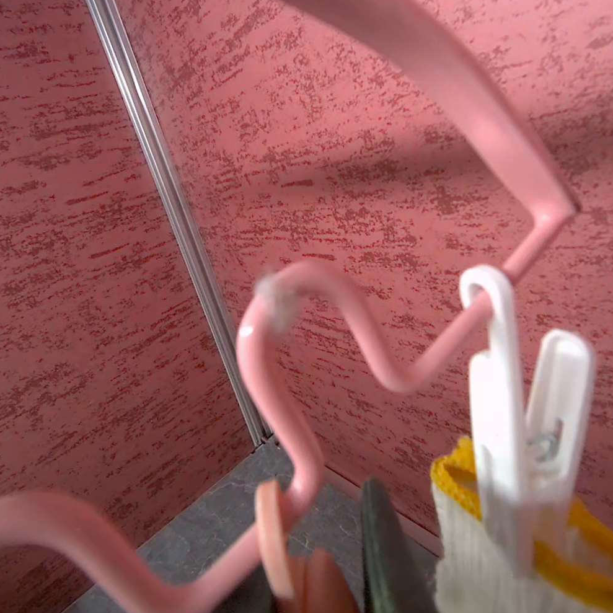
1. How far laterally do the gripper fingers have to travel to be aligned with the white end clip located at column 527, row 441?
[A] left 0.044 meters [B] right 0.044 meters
[B] right 0.044 meters
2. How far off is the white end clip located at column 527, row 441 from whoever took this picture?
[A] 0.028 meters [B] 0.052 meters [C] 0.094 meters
[C] 0.094 meters
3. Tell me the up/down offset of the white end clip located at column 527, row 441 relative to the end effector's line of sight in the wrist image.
Up 0.014 meters
